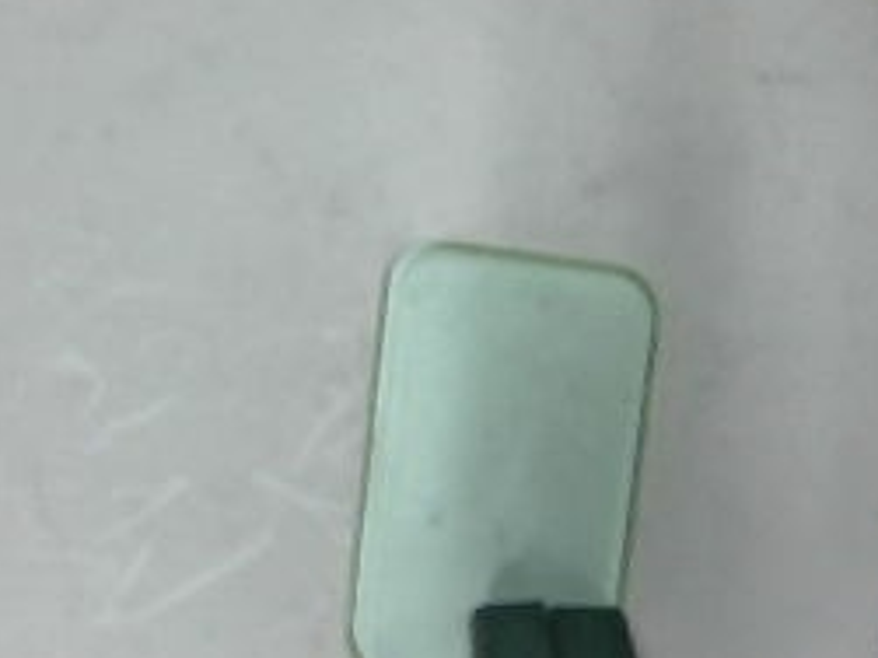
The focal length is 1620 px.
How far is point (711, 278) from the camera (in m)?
0.18
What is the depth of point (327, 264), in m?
0.18
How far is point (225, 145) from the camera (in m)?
0.18
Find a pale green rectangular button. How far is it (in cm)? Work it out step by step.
Location: (515, 355)
Opposite edges: (369, 460), (629, 491)
Size in pixels = sqrt((629 - 369)**2 + (491 - 460)**2) = 262 px
Actual size ~ 2.9 cm
Depth = focal length * actual size / size in pixels = 1620 * 2.9 / 262 = 17.9 cm
